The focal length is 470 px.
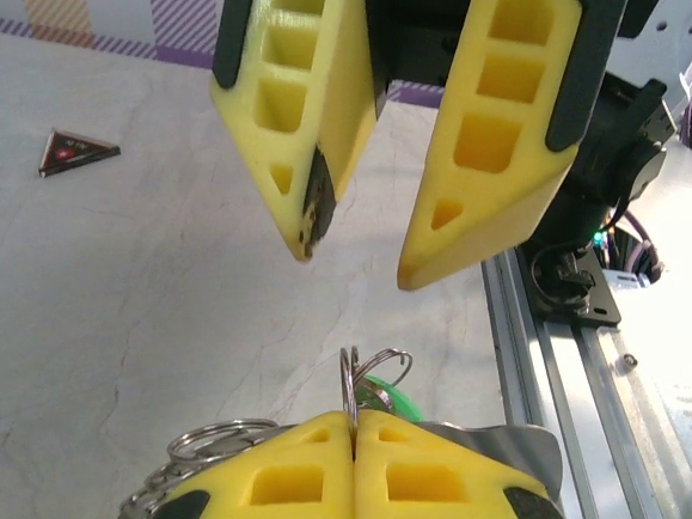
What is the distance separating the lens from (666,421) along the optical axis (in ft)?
1.011

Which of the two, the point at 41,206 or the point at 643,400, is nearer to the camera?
the point at 643,400

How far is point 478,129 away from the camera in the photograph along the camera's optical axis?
0.088 metres

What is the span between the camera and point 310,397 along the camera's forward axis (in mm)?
287

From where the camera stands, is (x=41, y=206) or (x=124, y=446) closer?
(x=124, y=446)

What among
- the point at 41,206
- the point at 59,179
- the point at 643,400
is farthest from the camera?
the point at 59,179

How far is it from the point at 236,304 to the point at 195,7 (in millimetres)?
484

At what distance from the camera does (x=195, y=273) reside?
1.139 ft

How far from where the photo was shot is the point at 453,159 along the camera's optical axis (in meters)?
0.087

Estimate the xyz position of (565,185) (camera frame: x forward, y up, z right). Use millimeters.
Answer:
(361, 57, 171)

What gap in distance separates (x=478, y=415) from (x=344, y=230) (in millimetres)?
186

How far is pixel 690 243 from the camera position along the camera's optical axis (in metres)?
0.463

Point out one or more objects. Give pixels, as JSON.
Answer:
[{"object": "ring", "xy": [347, 378]}]

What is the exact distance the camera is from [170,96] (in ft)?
1.735

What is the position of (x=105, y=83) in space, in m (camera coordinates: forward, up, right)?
(0.531, 0.200, -0.272)

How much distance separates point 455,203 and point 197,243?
0.314 meters

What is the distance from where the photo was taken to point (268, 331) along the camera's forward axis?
0.318 meters

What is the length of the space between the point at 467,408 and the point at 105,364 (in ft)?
0.741
